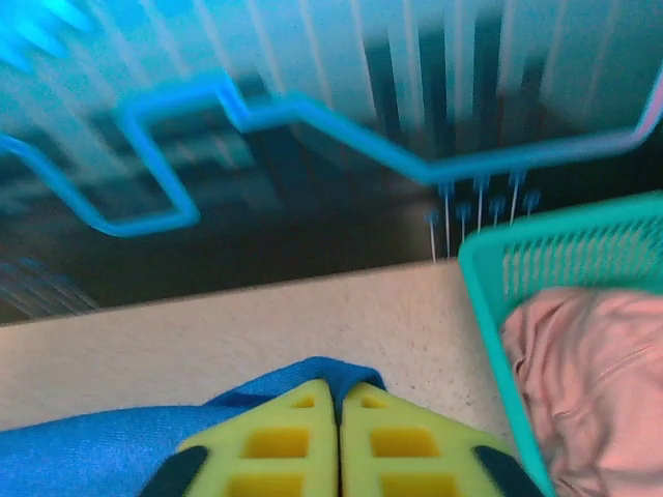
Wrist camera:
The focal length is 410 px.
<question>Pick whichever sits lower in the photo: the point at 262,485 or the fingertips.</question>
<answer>the point at 262,485</answer>
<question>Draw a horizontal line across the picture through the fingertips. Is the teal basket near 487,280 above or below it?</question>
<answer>above</answer>
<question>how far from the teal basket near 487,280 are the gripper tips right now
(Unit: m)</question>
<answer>0.359 m</answer>
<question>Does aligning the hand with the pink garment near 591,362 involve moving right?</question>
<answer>yes</answer>
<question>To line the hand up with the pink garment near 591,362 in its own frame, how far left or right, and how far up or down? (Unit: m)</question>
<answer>right: 0.224 m and down: 0.171 m</answer>
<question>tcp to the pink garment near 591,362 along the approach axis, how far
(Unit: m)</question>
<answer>0.206 m</answer>
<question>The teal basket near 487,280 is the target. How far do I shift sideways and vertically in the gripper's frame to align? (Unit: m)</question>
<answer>right: 0.156 m and down: 0.137 m</answer>
